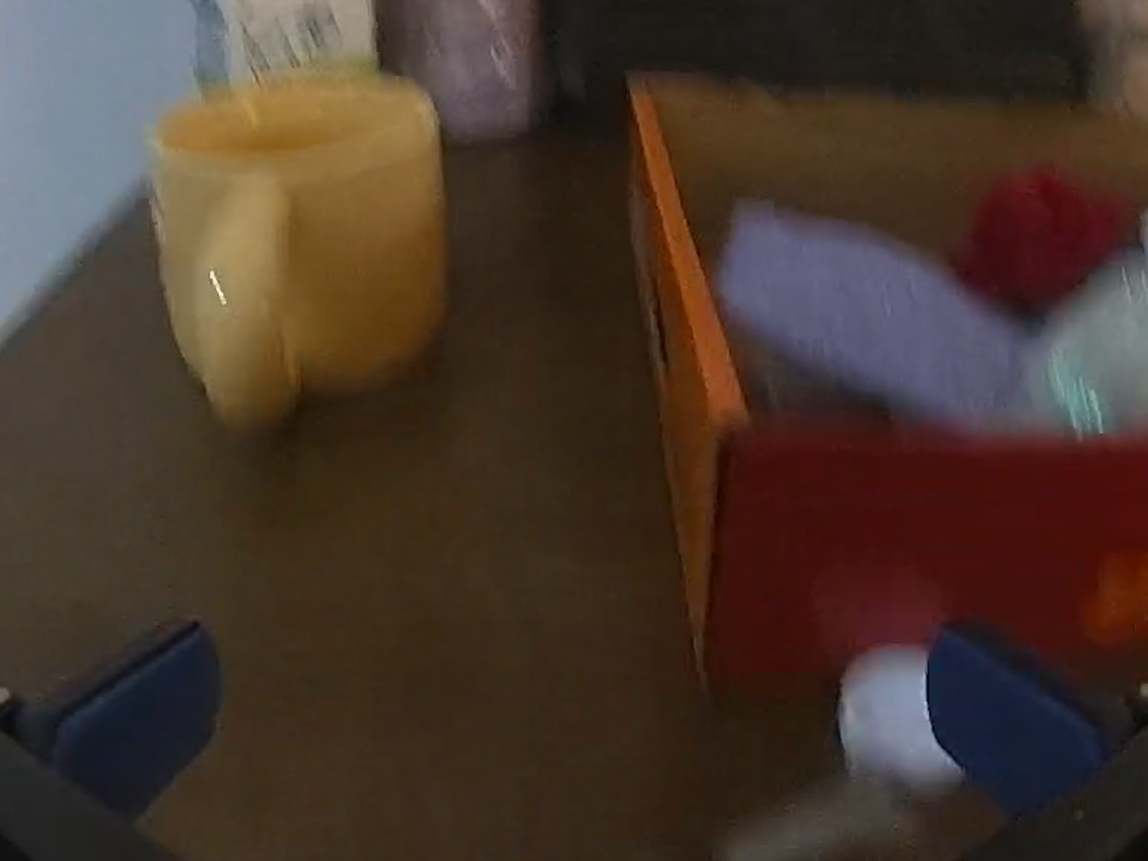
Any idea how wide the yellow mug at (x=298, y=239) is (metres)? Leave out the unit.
0.094
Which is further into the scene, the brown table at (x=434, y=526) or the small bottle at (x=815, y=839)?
brown table
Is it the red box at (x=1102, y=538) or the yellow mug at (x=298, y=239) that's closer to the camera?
red box
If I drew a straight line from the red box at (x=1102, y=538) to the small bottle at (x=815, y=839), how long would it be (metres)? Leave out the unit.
0.088
